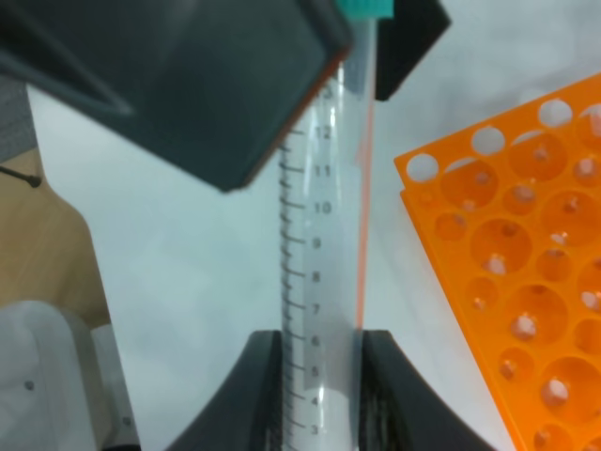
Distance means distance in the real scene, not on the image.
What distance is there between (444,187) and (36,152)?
1.126 meters

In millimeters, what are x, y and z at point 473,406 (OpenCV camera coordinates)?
(92, 97, 311)

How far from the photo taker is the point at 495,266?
0.278 metres

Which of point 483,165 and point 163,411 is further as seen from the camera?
point 163,411

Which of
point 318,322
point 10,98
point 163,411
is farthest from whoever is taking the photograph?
point 10,98

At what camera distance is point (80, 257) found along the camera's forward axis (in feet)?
3.643

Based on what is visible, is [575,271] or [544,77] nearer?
[575,271]

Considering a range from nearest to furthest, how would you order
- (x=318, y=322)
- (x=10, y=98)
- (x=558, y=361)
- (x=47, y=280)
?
1. (x=318, y=322)
2. (x=558, y=361)
3. (x=47, y=280)
4. (x=10, y=98)

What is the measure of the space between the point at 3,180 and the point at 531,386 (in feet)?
3.951

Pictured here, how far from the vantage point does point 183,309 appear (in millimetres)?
358

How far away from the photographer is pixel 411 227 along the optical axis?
347 millimetres

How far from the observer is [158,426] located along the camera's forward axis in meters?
0.340

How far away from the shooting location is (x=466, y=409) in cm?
31.2

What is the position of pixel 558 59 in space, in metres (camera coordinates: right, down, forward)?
(0.158, -0.103, 0.358)

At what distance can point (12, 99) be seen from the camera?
1343 millimetres

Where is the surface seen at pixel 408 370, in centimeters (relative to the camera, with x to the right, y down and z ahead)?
(1.7, 2.3, 9.3)

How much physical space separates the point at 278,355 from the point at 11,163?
127.8cm

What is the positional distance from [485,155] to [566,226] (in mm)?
50

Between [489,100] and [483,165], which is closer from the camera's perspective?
[483,165]

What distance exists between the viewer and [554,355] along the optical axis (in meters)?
0.257

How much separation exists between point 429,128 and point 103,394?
1.408 ft

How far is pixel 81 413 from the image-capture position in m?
0.535

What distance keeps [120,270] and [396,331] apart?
0.181 m
